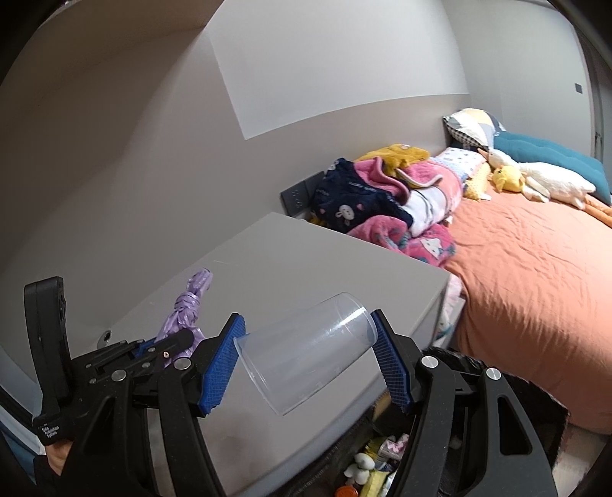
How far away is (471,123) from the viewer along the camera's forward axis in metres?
1.12

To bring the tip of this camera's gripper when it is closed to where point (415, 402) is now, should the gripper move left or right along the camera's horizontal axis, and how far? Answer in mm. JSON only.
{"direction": "right", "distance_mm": 34}

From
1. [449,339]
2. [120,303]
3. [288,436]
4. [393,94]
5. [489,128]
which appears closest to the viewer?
[288,436]

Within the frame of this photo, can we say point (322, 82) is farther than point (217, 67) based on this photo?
Yes

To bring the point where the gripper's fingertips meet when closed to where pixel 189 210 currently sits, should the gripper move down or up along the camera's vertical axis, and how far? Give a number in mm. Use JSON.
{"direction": "up", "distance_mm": 148}

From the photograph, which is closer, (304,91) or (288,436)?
(288,436)

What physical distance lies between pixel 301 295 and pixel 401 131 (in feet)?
3.18

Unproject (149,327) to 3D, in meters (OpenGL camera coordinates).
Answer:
(-0.328, -0.146, -0.396)

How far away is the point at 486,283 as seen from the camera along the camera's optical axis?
561mm

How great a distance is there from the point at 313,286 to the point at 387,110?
87.9 cm

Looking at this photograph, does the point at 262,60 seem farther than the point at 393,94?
No

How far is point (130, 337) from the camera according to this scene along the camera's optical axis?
0.39 m

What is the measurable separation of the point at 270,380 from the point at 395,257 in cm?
33.1

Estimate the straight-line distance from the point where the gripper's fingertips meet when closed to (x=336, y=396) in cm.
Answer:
15.0

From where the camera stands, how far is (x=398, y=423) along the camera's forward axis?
1.143 ft

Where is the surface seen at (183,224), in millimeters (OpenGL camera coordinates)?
(-294, 79, -505)

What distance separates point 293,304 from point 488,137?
5.644ft

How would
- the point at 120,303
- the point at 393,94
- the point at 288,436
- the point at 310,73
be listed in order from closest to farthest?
the point at 288,436
the point at 120,303
the point at 310,73
the point at 393,94

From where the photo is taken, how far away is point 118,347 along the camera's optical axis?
0.533 feet

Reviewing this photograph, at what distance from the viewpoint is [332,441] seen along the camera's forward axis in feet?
0.80

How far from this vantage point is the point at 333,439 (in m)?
0.24

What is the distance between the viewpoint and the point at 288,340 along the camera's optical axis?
92 mm

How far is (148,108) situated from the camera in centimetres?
34.6

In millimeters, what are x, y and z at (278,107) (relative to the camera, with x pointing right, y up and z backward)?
(-78, 412, -546)

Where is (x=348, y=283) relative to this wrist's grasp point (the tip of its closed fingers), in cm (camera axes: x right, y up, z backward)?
(6.3, -0.2, -22.4)

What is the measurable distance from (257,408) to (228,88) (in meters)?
0.65

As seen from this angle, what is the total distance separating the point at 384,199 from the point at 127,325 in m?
0.69
